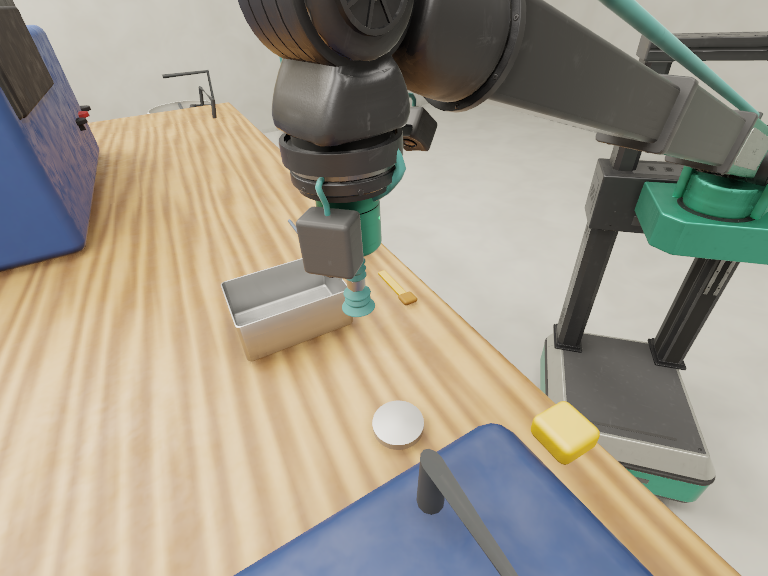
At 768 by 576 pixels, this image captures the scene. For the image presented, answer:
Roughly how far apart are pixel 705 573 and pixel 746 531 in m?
1.19

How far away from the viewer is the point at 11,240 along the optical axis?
1011 mm

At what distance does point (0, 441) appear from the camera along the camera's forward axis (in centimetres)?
64.0

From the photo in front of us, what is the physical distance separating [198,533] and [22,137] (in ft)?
3.24

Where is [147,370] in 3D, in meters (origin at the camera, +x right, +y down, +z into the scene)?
(-0.442, 0.154, 0.749)

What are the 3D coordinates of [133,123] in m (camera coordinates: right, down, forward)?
(-1.425, -0.935, 2.280)

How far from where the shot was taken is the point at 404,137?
0.961 ft

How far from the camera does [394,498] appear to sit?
365 mm

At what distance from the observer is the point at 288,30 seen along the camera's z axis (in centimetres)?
17.3

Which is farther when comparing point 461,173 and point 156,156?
point 461,173

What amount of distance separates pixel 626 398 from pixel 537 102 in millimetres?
1406

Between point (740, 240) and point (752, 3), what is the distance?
3603 mm

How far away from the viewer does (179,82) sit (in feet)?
14.52

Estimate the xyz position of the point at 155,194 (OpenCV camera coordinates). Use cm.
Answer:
(-81.4, -33.3, 142.9)

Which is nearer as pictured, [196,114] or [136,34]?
[196,114]

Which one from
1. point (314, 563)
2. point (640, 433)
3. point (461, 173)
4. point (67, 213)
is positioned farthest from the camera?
point (461, 173)

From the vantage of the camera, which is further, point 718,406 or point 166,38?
point 166,38

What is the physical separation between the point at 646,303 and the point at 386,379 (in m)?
2.01

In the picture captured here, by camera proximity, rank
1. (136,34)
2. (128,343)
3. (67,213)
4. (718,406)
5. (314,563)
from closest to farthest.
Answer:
1. (314,563)
2. (128,343)
3. (67,213)
4. (718,406)
5. (136,34)

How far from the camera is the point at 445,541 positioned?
33.5 centimetres

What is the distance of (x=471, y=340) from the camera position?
77.4cm

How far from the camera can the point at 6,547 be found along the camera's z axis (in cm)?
51.4

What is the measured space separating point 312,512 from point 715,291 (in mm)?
1388
